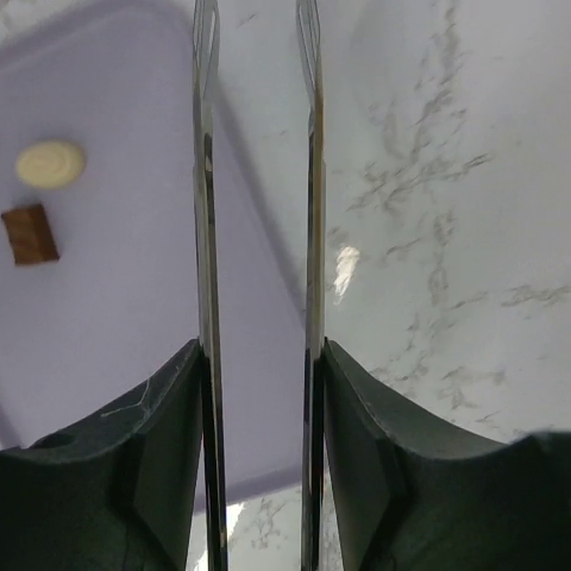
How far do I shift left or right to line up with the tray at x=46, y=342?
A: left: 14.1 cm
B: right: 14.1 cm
A: left: 14.1 cm
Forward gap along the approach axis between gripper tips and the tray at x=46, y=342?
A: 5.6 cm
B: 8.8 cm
B: 8.8 cm
